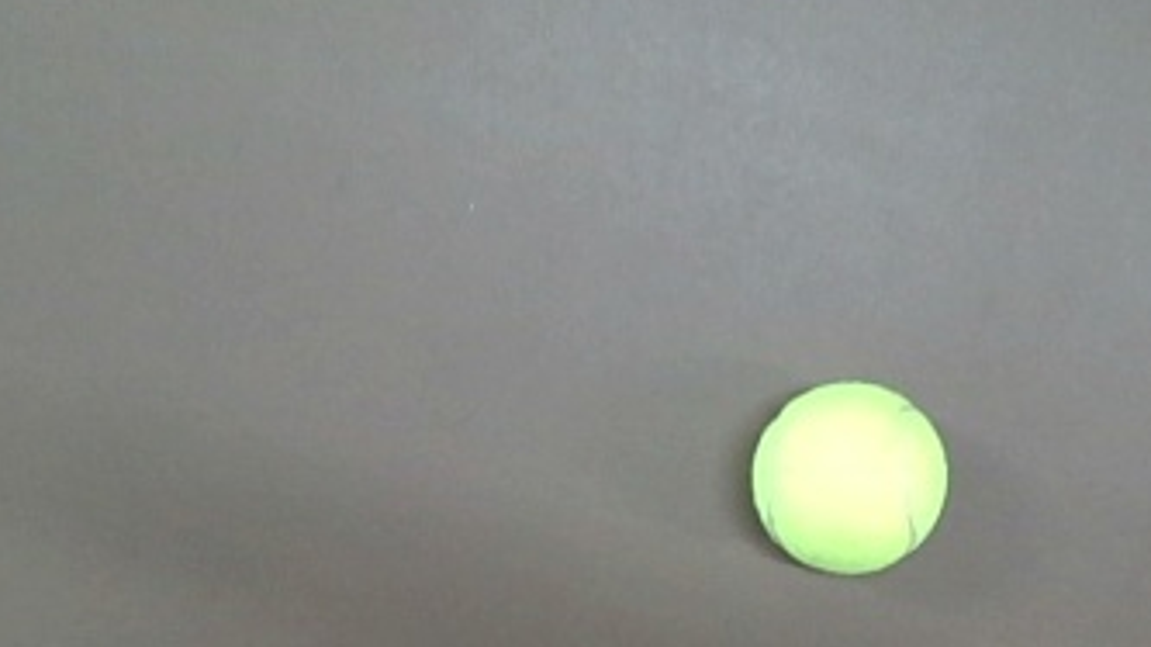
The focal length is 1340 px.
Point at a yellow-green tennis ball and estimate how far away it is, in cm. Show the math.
Pixel: (845, 472)
Edge pixels: (755, 477), (945, 477)
Size in pixels = 945 - 755 = 190 px
Real size ≈ 6.4 cm
Distance from the camera = focal length · real size / size in pixels = 1340 · 6.4 / 190 = 45.1 cm
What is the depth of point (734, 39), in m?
0.475
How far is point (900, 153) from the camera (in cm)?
48.3
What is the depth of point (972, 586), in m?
0.509
